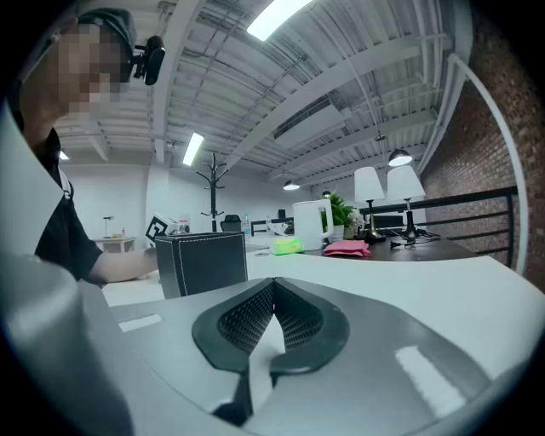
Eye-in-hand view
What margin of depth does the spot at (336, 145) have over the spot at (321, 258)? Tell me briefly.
251 cm behind.
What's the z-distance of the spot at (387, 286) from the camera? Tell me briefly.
Somewhere near 17 cm.
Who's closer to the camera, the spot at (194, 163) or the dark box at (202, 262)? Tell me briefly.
It's the dark box at (202, 262).
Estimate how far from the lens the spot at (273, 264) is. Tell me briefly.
39 cm, roughly.
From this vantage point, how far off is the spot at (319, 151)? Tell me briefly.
It's roughly 325 cm from the lens.
